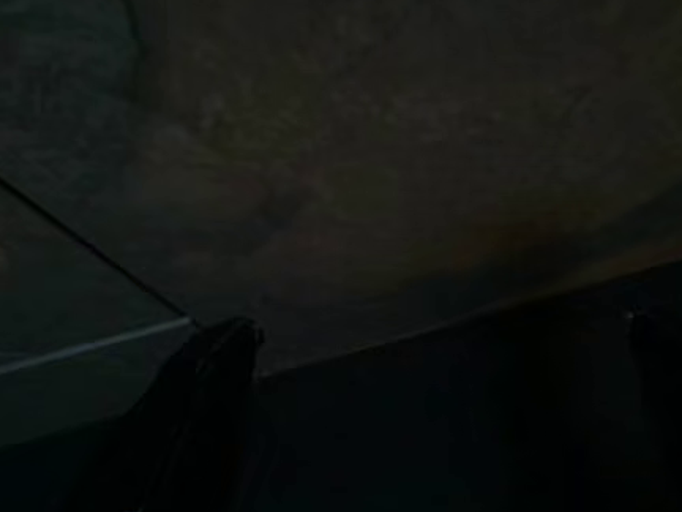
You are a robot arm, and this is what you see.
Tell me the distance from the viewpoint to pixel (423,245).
About 16.3 in
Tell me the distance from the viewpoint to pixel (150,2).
About 6.7 in
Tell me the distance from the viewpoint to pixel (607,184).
About 15.3 in
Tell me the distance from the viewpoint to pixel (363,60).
About 8.3 in
